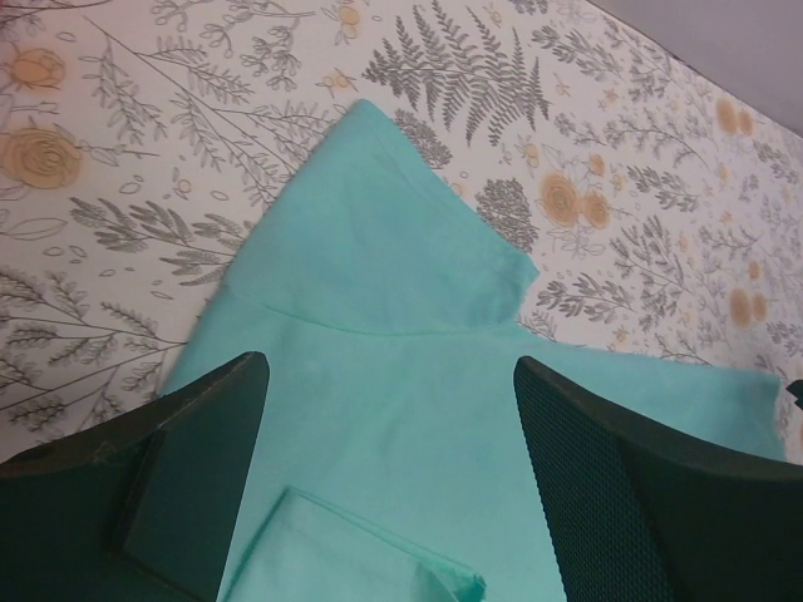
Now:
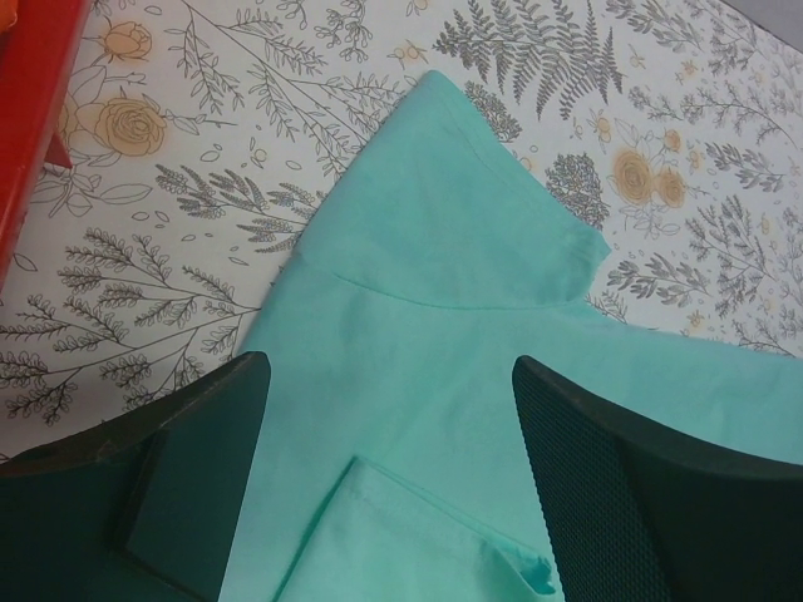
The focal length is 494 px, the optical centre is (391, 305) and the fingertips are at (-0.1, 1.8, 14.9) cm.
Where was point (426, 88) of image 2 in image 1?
[356, 117]
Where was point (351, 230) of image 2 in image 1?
[282, 259]
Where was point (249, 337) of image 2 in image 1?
[174, 373]
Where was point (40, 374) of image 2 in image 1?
out of view
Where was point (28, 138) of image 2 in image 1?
out of view
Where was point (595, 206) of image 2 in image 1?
[524, 229]
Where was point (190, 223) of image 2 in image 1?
[108, 258]
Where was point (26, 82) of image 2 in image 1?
out of view
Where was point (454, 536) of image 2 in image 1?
[390, 560]
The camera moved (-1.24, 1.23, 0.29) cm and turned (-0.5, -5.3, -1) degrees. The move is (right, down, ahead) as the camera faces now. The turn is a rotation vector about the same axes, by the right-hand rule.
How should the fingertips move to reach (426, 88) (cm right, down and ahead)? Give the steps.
Same point in image 1: (356, 117)
Lens distortion: small
Without the rotation = (356, 117) rotated by (0.5, 5.3, 1) degrees = (405, 112)
Disparity in y = 112 - 88 = 24 px
Pixels from centre = 112 - 305 = -193 px
Depth = (focal length * move down - pixels from centre * move ahead) / disparity = (494 * 1.23 - (-193) * 0.29) / 24 = (607.62 - (-55.97)) / 24 = 663.59 / 24 = 27.6 cm
Right of the camera = (x - centre x) * depth / focal length = (426 - 391) * 27.6 / 494 = 2.0 cm
Down from the camera = (y - centre y) * depth / focal length = (88 - 305) * 27.6 / 494 = -12.1 cm
From the fingertips = (right, down, depth) - fingertips = (2.0, -12.1, 27.6) - (-0.1, 1.8, 14.9) = (2.1, -13.9, 12.7) cm
Between the fingers? no
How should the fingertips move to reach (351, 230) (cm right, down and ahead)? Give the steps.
Same point in image 1: (282, 259)
Lens distortion: small
Without the rotation = (282, 259) rotated by (0.5, 5.3, 1) degrees = (330, 254)
Disparity in y = 254 - 230 = 24 px
Pixels from centre = 254 - 305 = -51 px
Depth = (focal length * move down - pixels from centre * move ahead) / disparity = (494 * 1.23 - (-51) * 0.29) / 24 = (607.62 - (-14.79)) / 24 = 622.41 / 24 = 25.9 cm
Right of the camera = (x - centre x) * depth / focal length = (351 - 391) * 25.9 / 494 = -2.1 cm
Down from the camera = (y - centre y) * depth / focal length = (230 - 305) * 25.9 / 494 = -3.9 cm
From the fingertips = (right, down, depth) - fingertips = (-2.1, -3.9, 25.9) - (-0.1, 1.8, 14.9) = (-2.0, -5.7, 11.0) cm
Between the fingers? no
